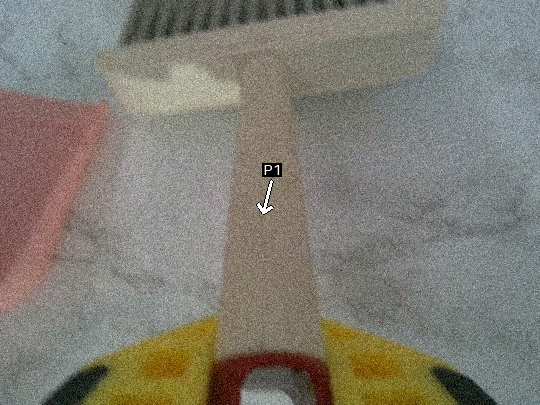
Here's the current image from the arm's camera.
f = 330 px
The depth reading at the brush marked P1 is 8.8 cm.
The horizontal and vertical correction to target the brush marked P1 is 0.3 cm to the left and 3.3 cm up.
